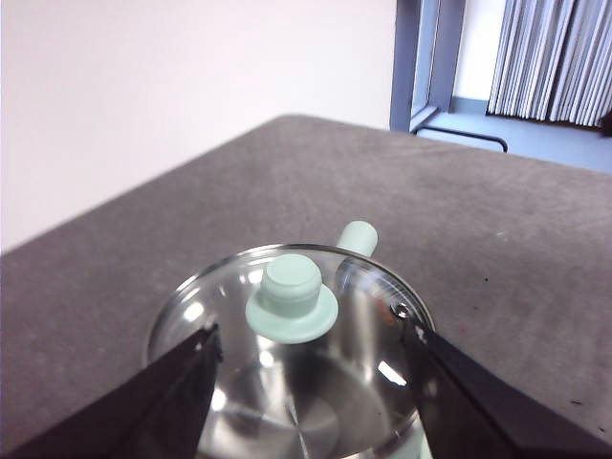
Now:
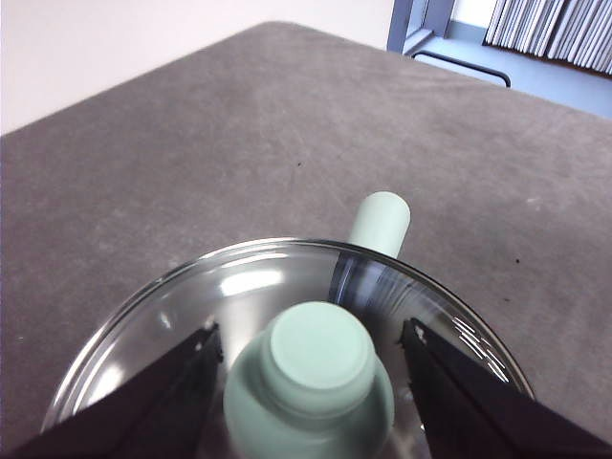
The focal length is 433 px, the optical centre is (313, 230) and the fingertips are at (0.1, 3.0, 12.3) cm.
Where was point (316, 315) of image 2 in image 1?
[291, 259]
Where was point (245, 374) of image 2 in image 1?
[256, 298]
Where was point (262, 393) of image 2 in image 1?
[263, 299]
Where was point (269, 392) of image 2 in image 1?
[266, 293]
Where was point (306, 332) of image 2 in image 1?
[285, 265]
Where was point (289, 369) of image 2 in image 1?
[275, 278]
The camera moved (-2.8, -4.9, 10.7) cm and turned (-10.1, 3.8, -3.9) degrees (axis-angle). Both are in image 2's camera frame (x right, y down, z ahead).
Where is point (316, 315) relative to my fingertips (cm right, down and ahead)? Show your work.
In image 1: (291, 259)
Lens distortion: small
Corrected for the turn = (291, 259) rotated by (10.1, -3.8, 3.9) degrees = (263, 180)
Shift in y = 180 − 315 = -135 px
Pixels from centre = 180 − 230 = -50 px
Depth = (focal length × move down − pixels from centre × move ahead) / shift = (433 × (-4.9) − (-50) × 10.7) / (-135) = (-2121.7 − (-535)) / (-135) = -1586.7 / (-135) = 11.8 cm
Right of the camera = (x − centre x) × depth / focal length = (316 − 313) × 11.8 / 433 = 0.1 cm
Down from the camera = (y − centre y) × depth / focal length = (315 − 230) × 11.8 / 433 = 2.3 cm
Offset = (right, down, depth) − fingertips = (0.1, 2.3, 11.8) − (0.1, 3.0, 12.3) = (0.0, -0.7, -0.5) cm
Between the fingers? yes
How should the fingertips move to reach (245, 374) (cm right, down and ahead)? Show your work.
In image 1: (256, 298)
Lens distortion: small
Corrected for the turn = (256, 298) rotated by (10.1, -3.8, 3.9) degrees = (225, 216)
Shift in y = 216 − 374 = -158 px
Pixels from centre = 216 − 230 = -14 px
Depth = (focal length × move down − pixels from centre × move ahead) / shift = (433 × (-4.9) − (-14) × 10.7) / (-158) = (-2121.7 − (-149.8)) / (-158) = -1971.9 / (-158) = 12.5 cm
Right of the camera = (x − centre x) × depth / focal length = (245 − 313) × 12.5 / 433 = -2.0 cm
Down from the camera = (y − centre y) × depth / focal length = (374 − 230) × 12.5 / 433 = 4.2 cm
Offset = (right, down, depth) − fingertips = (-2.0, 4.2, 12.5) − (0.1, 3.0, 12.3) = (-2.1, 1.2, 0.2) cm
Between the fingers? maybe
